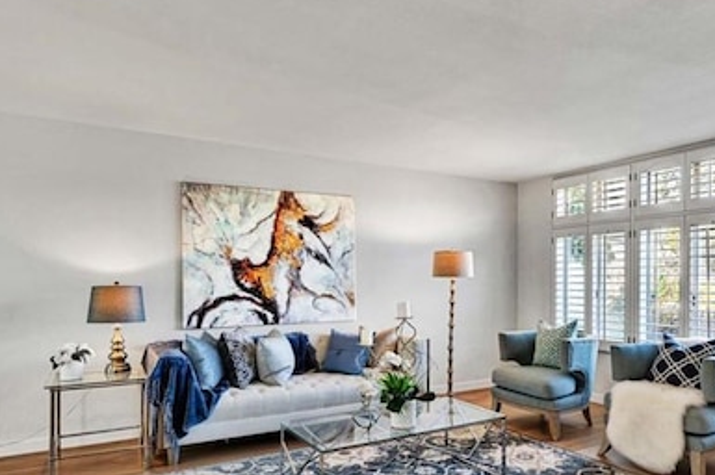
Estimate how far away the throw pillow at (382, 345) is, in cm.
490.2
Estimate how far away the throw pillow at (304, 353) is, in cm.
473.0
